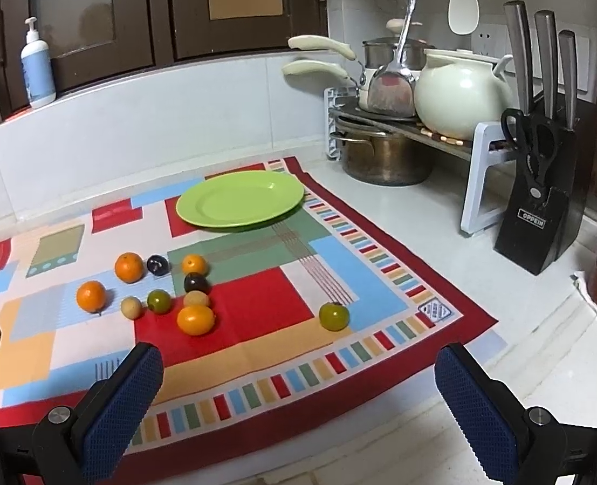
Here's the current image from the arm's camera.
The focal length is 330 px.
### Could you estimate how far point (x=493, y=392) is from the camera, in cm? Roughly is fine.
7 centimetres

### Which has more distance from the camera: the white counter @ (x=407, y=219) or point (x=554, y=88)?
the white counter @ (x=407, y=219)

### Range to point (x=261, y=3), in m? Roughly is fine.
0.59 metres

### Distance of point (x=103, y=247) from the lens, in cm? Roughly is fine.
48 centimetres

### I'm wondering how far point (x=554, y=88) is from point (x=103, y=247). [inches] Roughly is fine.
26 inches

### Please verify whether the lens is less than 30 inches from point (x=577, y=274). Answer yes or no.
yes

